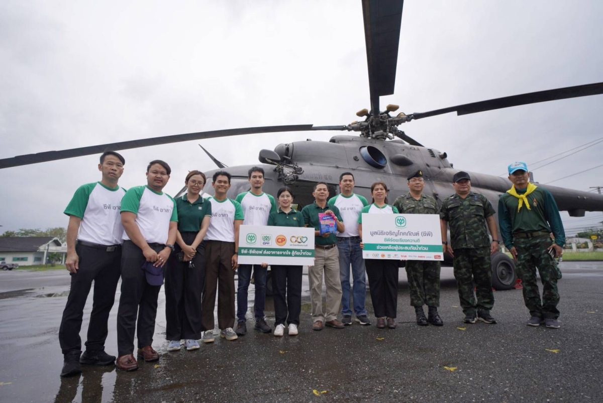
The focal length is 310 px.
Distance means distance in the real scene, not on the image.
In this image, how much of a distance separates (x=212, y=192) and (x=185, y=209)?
2.49 metres

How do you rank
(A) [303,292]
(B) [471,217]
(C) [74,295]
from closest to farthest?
(C) [74,295]
(B) [471,217]
(A) [303,292]

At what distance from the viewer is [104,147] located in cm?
476

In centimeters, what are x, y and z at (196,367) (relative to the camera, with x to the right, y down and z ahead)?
(-93, 147, 271)

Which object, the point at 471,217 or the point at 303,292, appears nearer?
the point at 471,217

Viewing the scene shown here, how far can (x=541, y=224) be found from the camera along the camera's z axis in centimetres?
389

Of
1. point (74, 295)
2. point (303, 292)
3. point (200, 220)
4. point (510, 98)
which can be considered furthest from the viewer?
point (303, 292)

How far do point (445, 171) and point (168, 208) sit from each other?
25.3 ft

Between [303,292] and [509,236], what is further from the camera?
[303,292]

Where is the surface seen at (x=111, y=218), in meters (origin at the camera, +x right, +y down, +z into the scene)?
(-1.92, 0.18, 3.09)

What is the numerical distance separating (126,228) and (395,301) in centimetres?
324

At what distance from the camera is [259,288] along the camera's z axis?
396cm

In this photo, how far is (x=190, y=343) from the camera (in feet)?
10.6

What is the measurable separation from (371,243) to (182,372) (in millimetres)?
2553

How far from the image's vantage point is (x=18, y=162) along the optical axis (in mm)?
4238

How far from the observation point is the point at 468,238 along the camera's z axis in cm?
412

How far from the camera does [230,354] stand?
10.0ft

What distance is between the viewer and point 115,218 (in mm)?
3115

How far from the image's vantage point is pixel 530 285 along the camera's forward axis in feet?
12.8

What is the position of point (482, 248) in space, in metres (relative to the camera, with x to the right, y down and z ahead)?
(2.44, 0.63, 4.11)

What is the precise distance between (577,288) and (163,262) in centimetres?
846

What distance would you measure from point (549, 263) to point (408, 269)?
5.44ft

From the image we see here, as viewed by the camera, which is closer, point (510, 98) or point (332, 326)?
point (332, 326)
